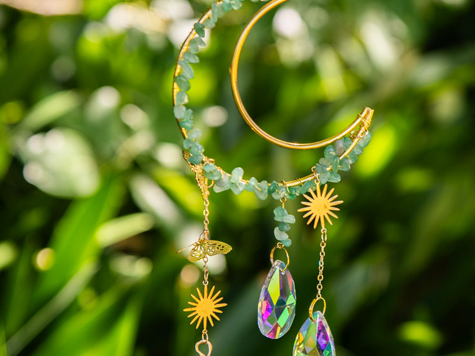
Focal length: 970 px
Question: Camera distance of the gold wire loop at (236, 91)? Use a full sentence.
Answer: The gold wire loop at (236, 91) lies at roughly 46.9 cm from the camera.

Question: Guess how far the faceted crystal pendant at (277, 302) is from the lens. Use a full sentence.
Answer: The faceted crystal pendant at (277, 302) lies at roughly 48.2 cm from the camera.

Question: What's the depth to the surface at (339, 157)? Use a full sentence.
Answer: The scene depth at the surface at (339, 157) is 47.0 cm.

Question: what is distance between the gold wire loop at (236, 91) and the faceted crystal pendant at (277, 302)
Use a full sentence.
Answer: The 3D distance between the gold wire loop at (236, 91) and the faceted crystal pendant at (277, 302) comes to 10.6 cm.

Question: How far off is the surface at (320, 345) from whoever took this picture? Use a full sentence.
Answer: The depth of the surface at (320, 345) is 49.0 cm.

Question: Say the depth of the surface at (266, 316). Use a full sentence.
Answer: As far as I can tell, the surface at (266, 316) is 48.2 cm from the camera.

